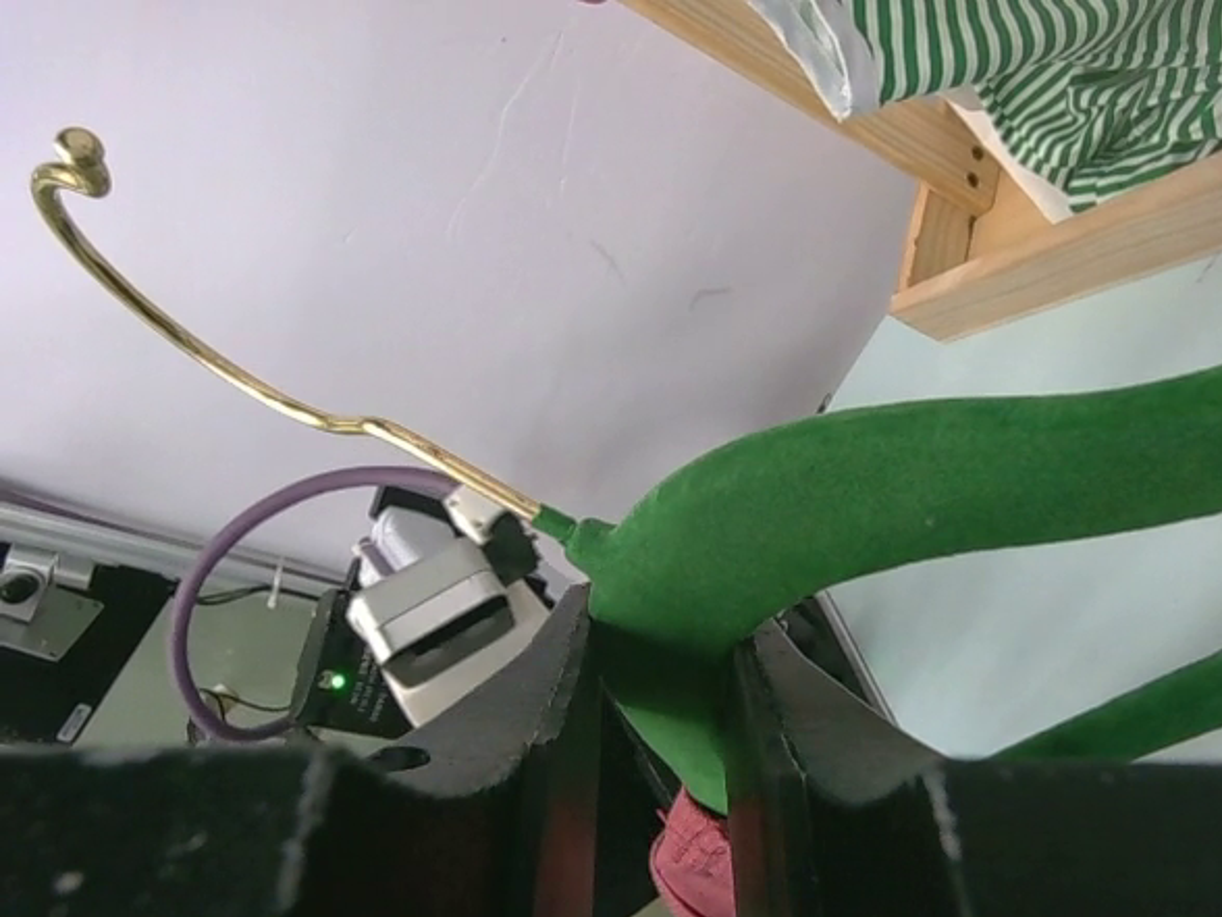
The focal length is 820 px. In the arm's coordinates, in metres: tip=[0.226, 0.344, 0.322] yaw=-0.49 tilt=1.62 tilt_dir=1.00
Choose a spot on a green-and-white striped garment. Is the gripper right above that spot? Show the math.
Green-and-white striped garment: pixel (1106, 94)
Going straight down, the gripper lands: right of the image
Gap right in the image ≈ 0.086 m, ignoring height (the point only appears left of the landing spot because of the viewpoint)
Gap up in the image ≈ 0.340 m
Image right, in the arm's axes = (cos(yaw), sin(yaw)) = (cos(-0.49), sin(-0.49)) = (0.882, -0.471)
Image up, in the arm's axes = (-sin(yaw), cos(yaw)) = (0.471, 0.882)
Move = gap right · image right + gap up · image up = 0.086 · (0.882, -0.471) + 0.340 · (0.471, 0.882) = (0.236, 0.259) m
Target = tip + move = (0.226, 0.344) + (0.236, 0.259) = (0.462, 0.603) m
Length of the move = √(0.236² + 0.259²) = 0.350 m
Lined up (within 0.02 m)? 0.350 ≥ 0.02, so no
